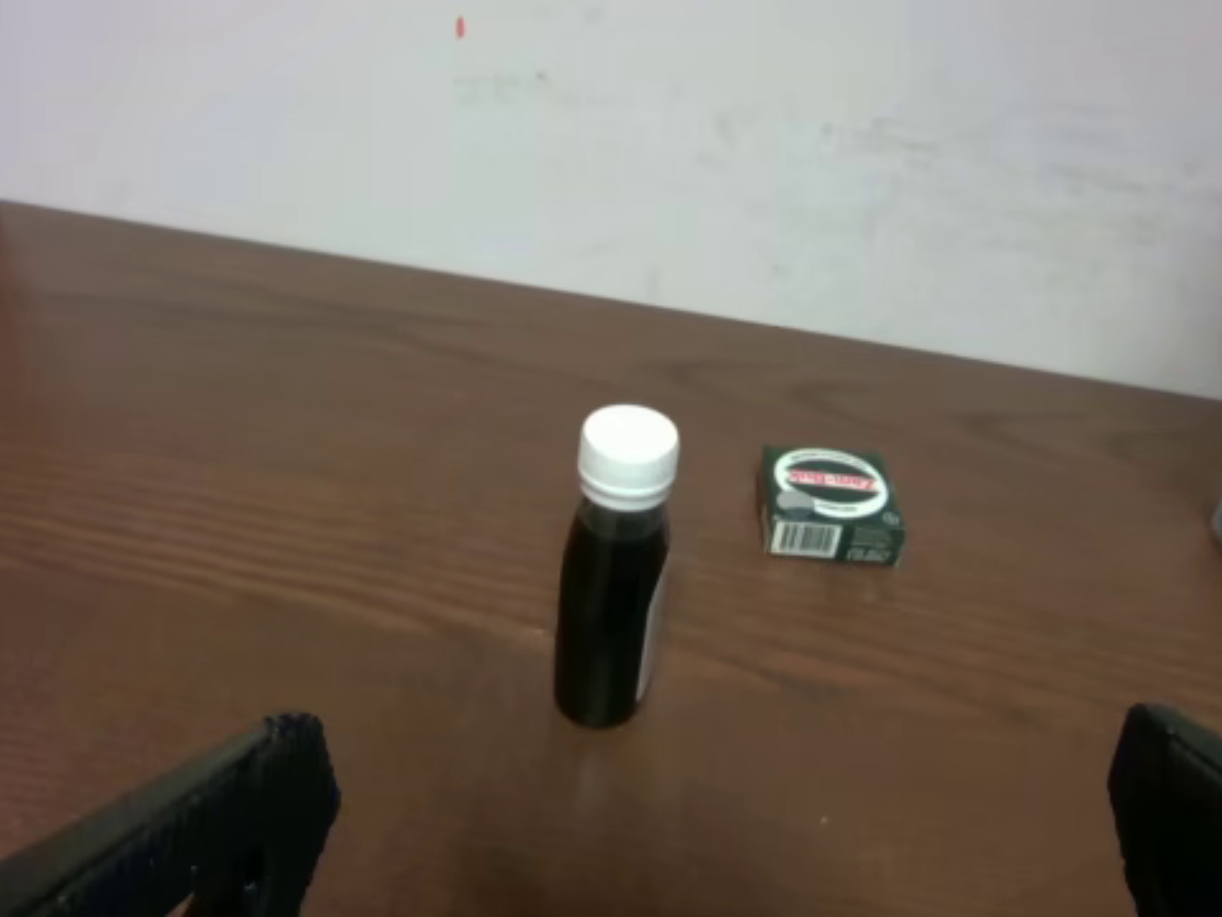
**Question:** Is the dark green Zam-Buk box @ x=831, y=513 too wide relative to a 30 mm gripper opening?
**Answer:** Yes.

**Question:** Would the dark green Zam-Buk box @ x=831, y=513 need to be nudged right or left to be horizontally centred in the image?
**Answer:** Left.

